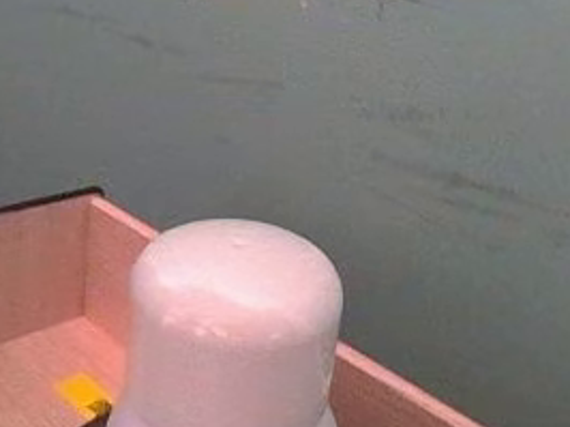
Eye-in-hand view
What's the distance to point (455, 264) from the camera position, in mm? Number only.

328

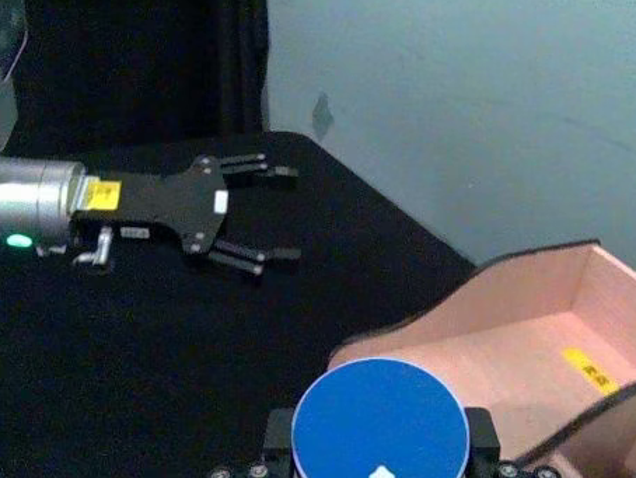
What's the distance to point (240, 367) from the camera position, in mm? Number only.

439

